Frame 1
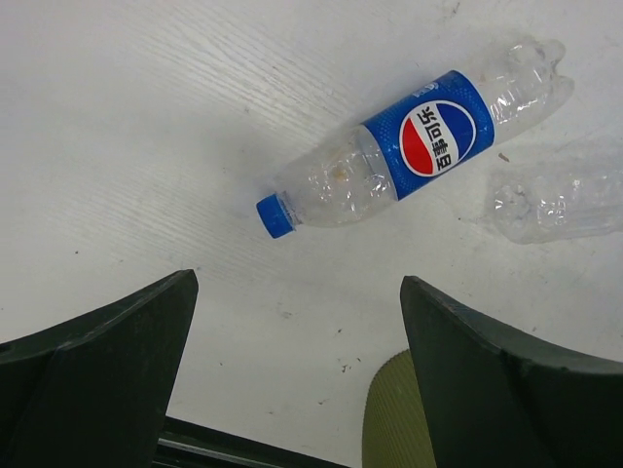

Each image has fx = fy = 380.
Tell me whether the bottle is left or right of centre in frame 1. right
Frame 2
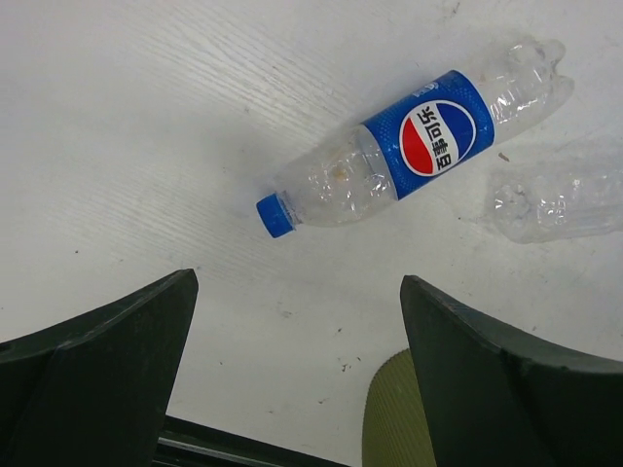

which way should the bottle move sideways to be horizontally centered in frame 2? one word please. left
